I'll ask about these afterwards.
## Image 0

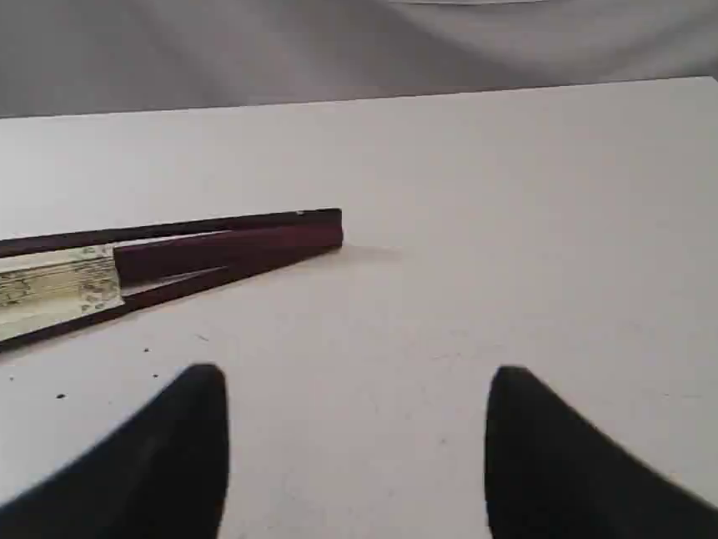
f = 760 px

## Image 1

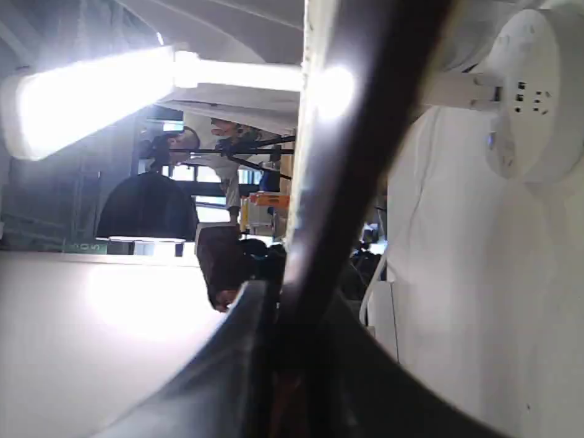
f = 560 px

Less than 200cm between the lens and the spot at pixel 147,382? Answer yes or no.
no
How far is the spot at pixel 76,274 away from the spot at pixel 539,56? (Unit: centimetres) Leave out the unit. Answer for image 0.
93.1
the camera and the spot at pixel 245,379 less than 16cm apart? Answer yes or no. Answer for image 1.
yes
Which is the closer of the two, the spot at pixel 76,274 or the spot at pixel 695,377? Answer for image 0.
spot at pixel 695,377
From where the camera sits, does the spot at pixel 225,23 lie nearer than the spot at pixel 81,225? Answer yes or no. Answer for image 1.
yes
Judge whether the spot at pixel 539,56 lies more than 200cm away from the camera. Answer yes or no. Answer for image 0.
no
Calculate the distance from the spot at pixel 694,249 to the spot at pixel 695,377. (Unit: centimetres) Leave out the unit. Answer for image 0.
11.7
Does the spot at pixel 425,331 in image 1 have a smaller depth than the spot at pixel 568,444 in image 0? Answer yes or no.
no
